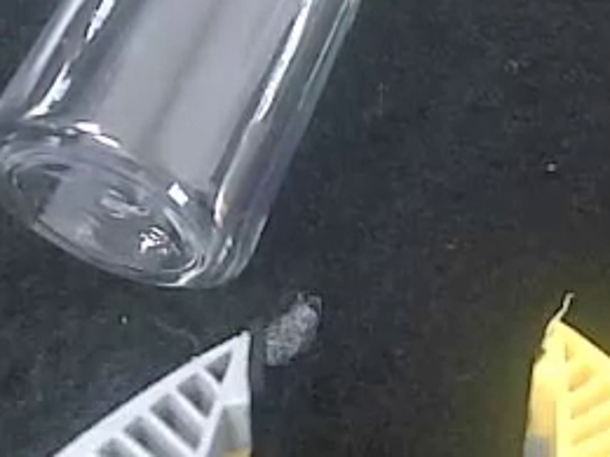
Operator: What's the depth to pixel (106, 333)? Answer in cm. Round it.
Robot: Roughly 18cm.
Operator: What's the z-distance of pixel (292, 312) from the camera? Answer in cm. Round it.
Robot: Roughly 19cm.
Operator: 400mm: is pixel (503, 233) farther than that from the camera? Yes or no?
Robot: No.
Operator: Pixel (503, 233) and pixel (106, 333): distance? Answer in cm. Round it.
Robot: Roughly 8cm.
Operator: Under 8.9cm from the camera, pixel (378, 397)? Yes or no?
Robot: No.
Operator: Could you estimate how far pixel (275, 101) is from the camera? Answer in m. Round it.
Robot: Roughly 0.18m.
